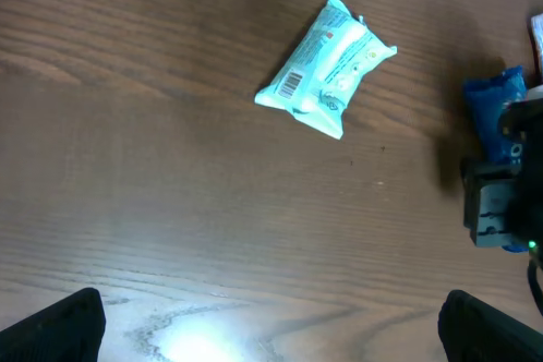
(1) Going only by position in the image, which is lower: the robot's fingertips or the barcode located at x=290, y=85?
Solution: The robot's fingertips
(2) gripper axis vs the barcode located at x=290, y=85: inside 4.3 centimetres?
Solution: Yes
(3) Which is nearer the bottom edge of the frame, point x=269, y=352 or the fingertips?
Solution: Point x=269, y=352
